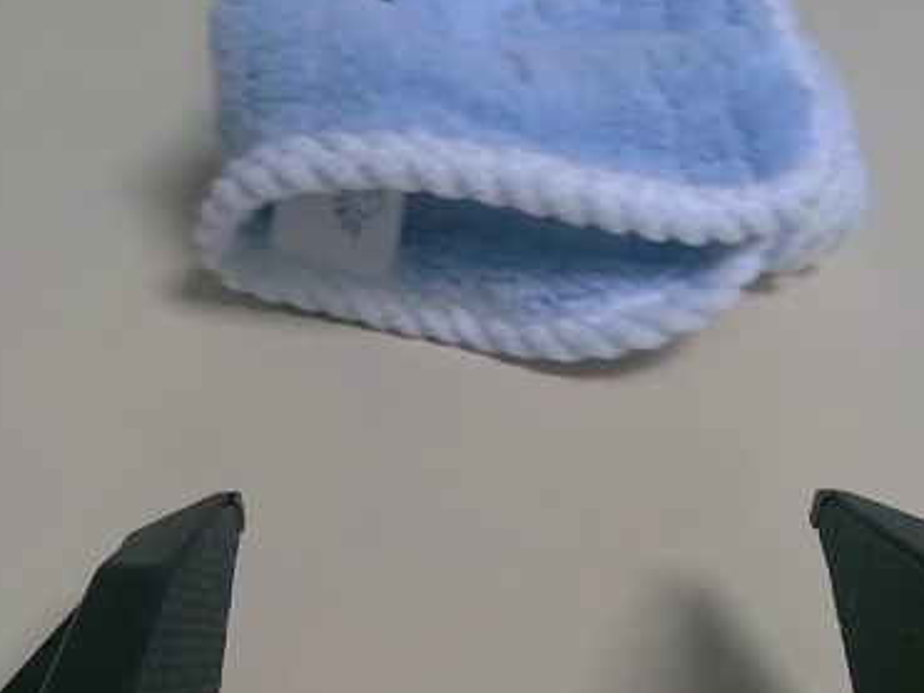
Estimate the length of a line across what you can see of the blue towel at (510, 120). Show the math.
True size ≈ 12.2 cm
Opposite edges: (215, 98), (858, 146)
Size in the image = √((858 - 215)² + (146 - 98)²) = 645 px
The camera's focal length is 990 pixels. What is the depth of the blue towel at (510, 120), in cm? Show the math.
Depth = focal length × true size / size in the image = 990 × 12.2 / 645 = 18.7 cm
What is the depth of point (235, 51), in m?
0.17
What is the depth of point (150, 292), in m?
0.21
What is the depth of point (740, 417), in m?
0.20
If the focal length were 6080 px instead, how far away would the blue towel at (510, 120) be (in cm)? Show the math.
Depth = focal length × true size / size in the image = 6080 × 12.2 / 645 = 115.0 cm
